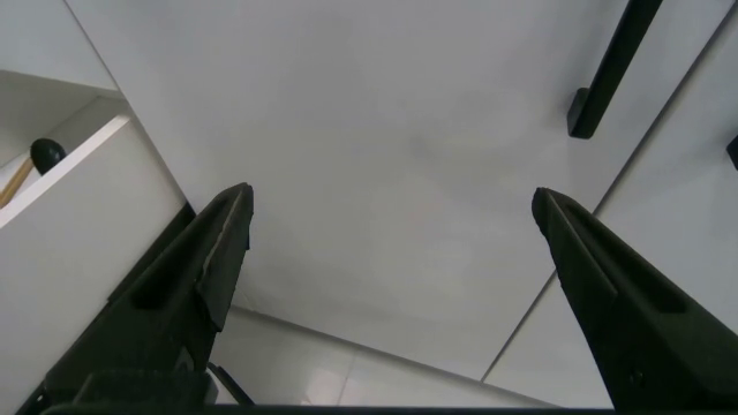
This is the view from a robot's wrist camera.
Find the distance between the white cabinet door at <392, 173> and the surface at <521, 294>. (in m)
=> Close to 0.199 m.
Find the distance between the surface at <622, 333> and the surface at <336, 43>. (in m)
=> Close to 0.225 m.
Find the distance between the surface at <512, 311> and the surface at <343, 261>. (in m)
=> Close to 0.200 m.
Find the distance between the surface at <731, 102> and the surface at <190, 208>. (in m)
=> Close to 0.499 m.
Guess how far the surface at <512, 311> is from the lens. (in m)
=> Roughly 0.420 m from the viewpoint.
